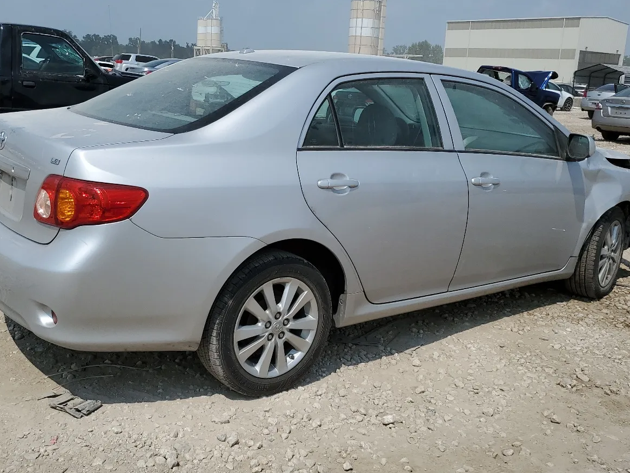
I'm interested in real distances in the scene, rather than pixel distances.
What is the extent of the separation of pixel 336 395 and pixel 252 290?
811 millimetres

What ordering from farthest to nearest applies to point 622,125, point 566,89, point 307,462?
point 566,89
point 622,125
point 307,462

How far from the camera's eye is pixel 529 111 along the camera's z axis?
184 inches

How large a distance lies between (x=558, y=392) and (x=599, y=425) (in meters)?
0.34

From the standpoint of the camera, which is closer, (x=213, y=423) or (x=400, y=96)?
(x=213, y=423)

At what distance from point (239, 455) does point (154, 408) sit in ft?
1.75

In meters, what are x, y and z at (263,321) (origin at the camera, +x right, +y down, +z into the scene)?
(-0.25, 0.40, 3.38)

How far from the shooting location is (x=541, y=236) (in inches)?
183

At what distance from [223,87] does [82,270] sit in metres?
1.24

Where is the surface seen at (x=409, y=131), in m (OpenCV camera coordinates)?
(0.52, -0.58, 3.94)

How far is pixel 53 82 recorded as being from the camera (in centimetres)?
849

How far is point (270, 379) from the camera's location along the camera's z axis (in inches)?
137

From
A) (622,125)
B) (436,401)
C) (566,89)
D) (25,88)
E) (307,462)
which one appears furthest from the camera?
(566,89)

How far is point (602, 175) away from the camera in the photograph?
16.9 ft

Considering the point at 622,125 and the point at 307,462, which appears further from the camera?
the point at 622,125

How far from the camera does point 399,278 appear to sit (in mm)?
3882

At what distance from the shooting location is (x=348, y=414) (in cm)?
351

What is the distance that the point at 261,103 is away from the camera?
133 inches

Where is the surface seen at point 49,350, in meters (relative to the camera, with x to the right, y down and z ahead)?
(-1.43, 0.62, 3.82)

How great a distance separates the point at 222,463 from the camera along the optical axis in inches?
119

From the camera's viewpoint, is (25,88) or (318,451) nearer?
(318,451)

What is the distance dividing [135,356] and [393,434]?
144 centimetres

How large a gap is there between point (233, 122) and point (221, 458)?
1.49m
